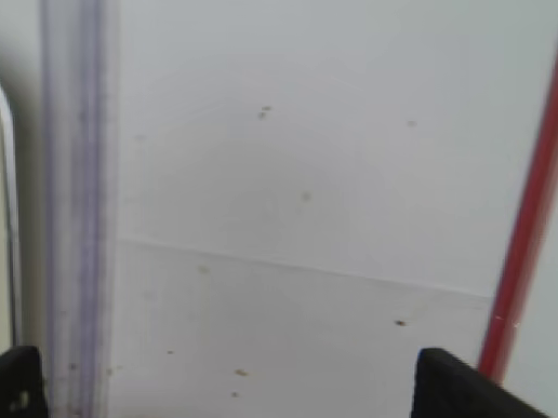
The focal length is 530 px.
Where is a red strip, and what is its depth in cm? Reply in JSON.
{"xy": [549, 148], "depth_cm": 19.4}
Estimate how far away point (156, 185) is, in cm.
20.1
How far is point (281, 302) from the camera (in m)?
0.214
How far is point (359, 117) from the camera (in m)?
0.192
